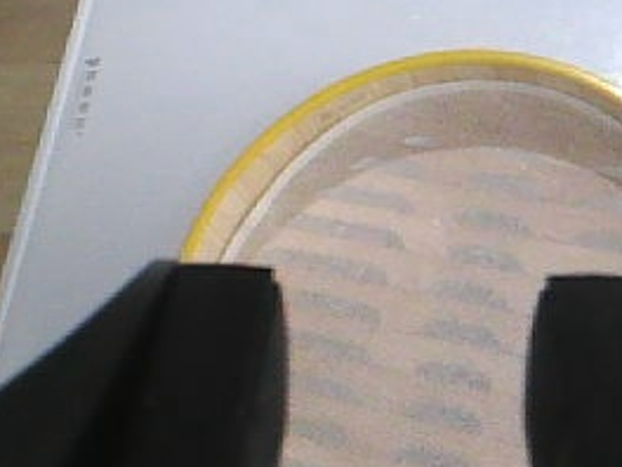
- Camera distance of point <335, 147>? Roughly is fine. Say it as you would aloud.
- four hundred ninety-two millimetres
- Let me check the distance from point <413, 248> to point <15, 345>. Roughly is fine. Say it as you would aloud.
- one hundred ninety millimetres
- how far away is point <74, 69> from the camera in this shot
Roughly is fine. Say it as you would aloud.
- five hundred ninety-six millimetres
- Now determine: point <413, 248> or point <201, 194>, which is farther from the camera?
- point <201, 194>
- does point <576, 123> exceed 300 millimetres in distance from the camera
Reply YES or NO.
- YES
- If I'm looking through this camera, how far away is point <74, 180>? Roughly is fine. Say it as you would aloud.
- five hundred sixty-nine millimetres
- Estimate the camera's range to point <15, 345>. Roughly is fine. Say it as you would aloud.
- five hundred forty-one millimetres
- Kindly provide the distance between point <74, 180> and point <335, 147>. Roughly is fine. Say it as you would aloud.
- one hundred forty-six millimetres
